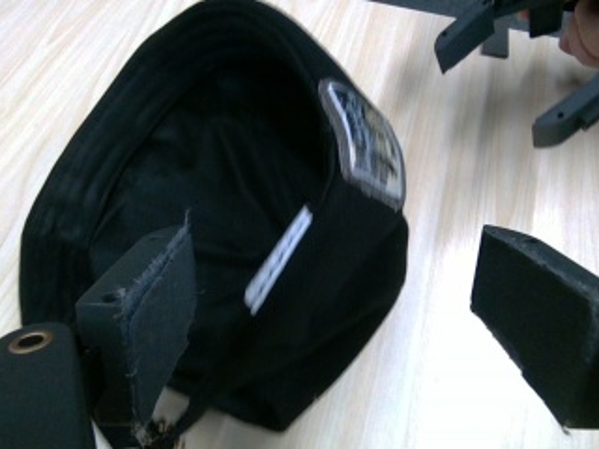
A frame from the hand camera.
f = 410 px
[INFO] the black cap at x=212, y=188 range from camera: 251 mm.
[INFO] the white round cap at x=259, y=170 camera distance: Not in the image.
